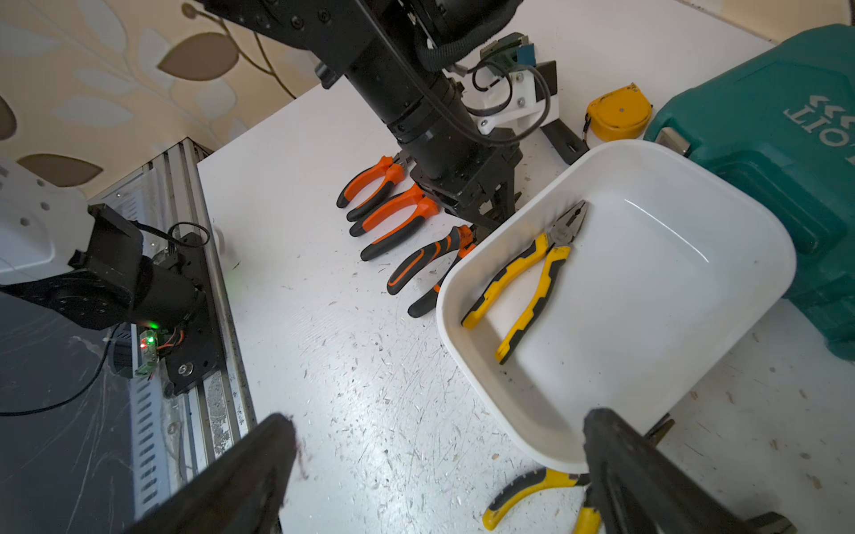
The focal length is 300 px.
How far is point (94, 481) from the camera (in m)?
0.316
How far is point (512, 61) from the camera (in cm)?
24.9
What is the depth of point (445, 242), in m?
0.305
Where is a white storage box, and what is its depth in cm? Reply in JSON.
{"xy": [647, 301], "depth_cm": 27.0}
